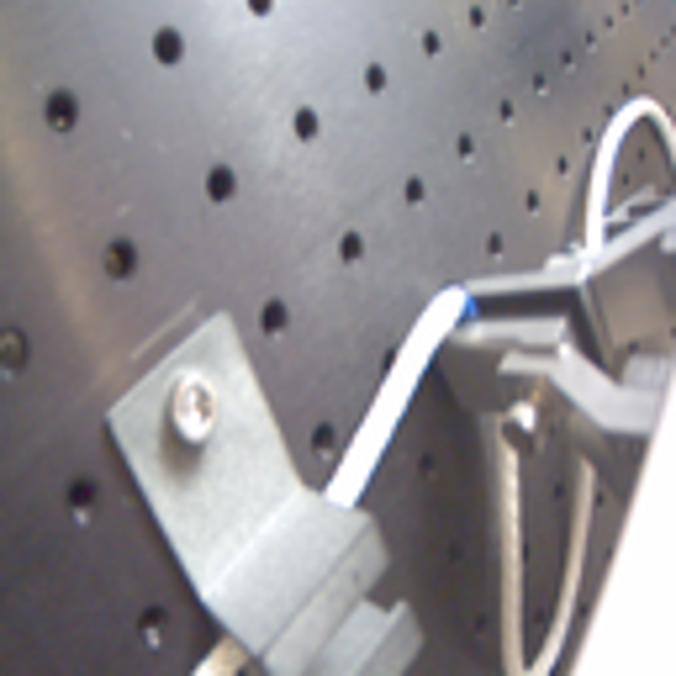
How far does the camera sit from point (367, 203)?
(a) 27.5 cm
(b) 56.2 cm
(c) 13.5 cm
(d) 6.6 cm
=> (c) 13.5 cm
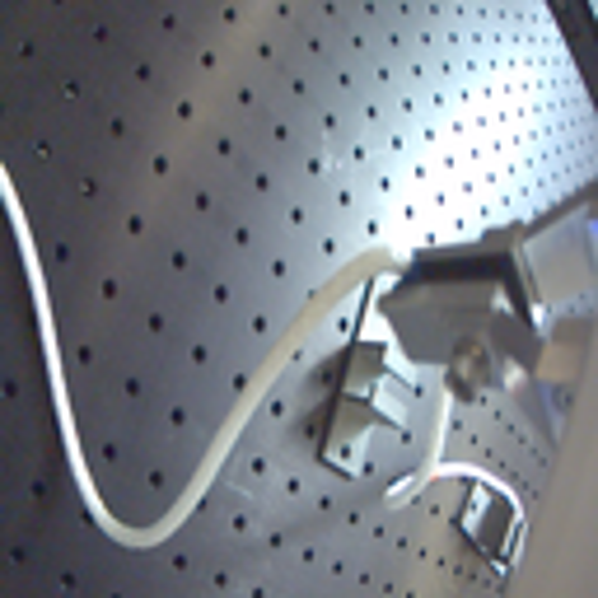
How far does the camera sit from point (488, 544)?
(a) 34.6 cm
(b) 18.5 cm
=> (a) 34.6 cm
